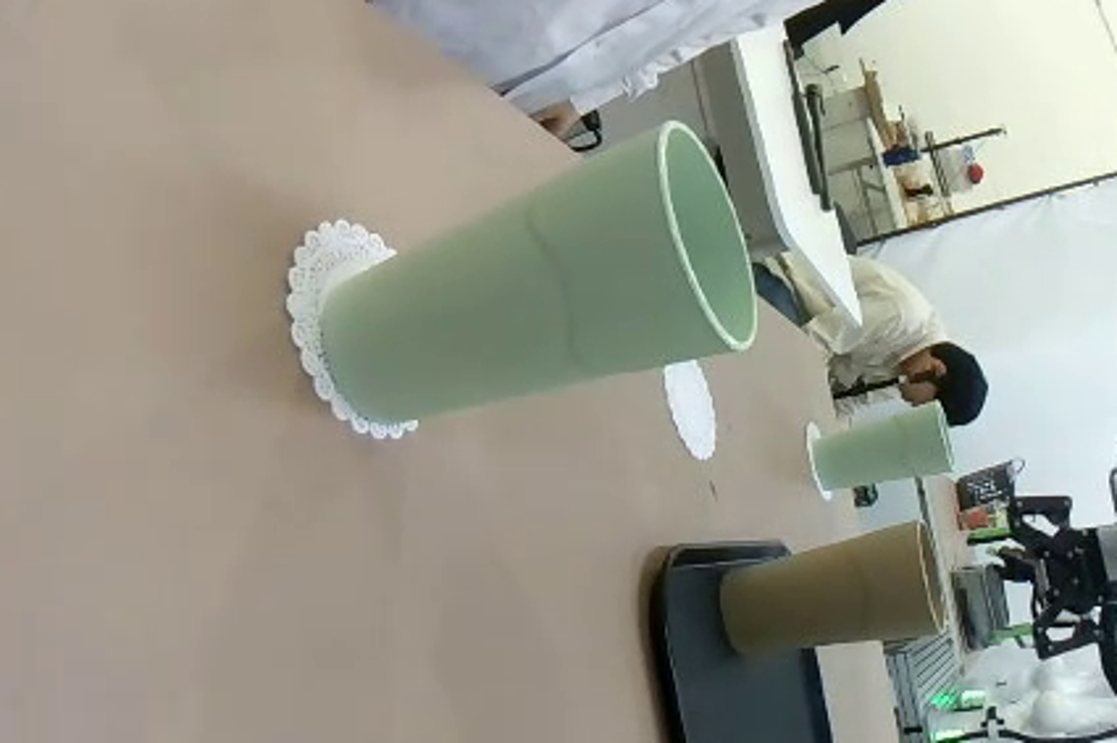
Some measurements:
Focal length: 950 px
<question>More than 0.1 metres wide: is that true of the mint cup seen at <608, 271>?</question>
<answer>No.</answer>
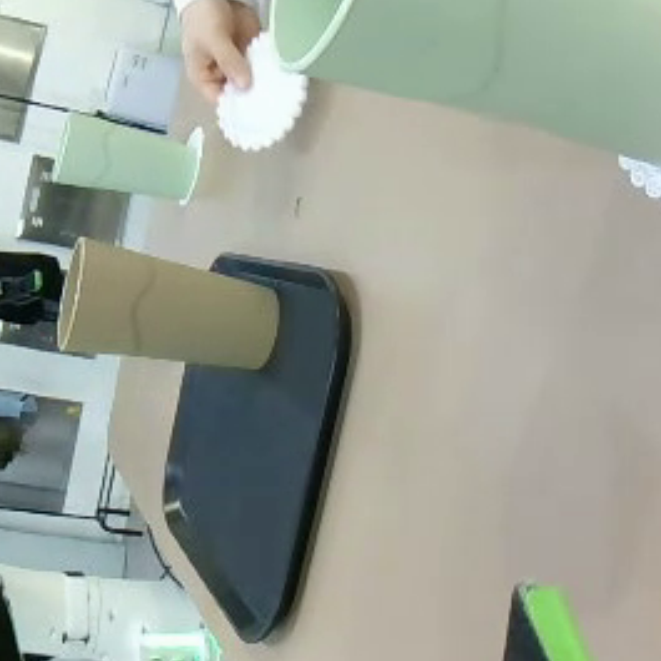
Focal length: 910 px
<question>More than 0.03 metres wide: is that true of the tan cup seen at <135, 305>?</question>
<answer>Yes.</answer>
